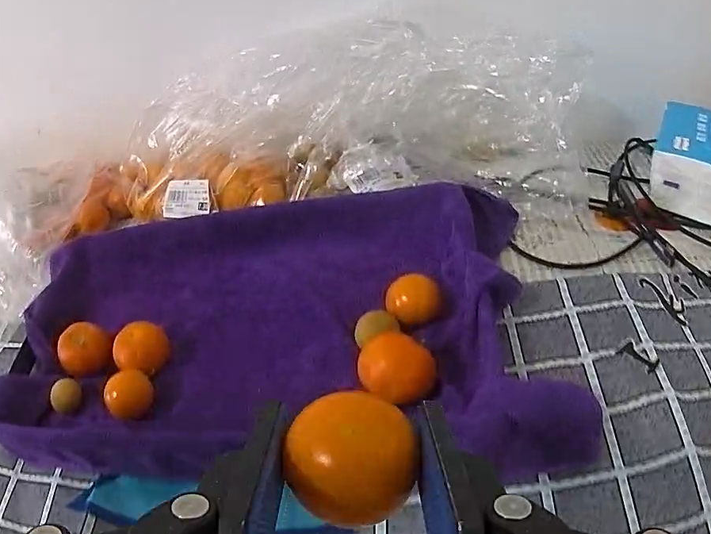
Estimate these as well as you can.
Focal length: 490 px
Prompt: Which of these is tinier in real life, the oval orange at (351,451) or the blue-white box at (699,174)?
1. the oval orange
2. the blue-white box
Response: 1.

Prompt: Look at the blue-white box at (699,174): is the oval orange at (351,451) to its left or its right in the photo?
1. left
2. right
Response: 1.

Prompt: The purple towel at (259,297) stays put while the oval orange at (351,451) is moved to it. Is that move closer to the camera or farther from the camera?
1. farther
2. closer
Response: 1.

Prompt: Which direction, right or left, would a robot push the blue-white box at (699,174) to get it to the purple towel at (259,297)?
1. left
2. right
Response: 1.

